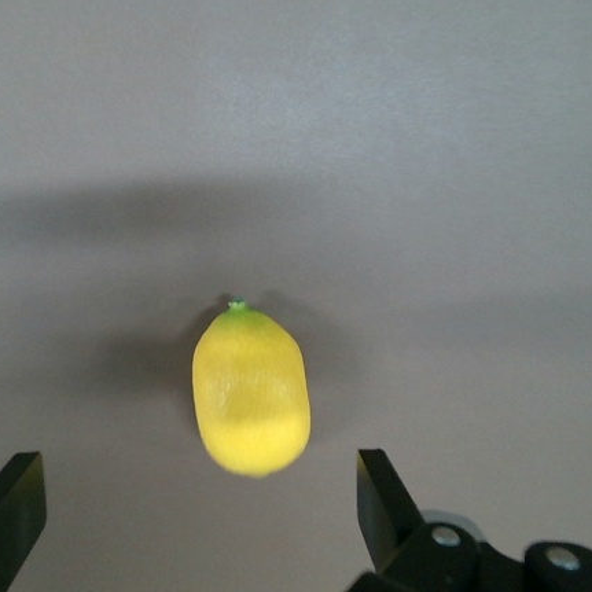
Input: Work out how long the yellow lemon is.
1: 6 cm 2: 9 cm 3: 24 cm 4: 15 cm
Output: 2
Input: What would you say the width of the yellow lemon is?
1: 9 cm 2: 6 cm
Output: 2
Input: Checking: how far is the yellow lemon from my camera right now?
1: 26 cm 2: 14 cm
Output: 1
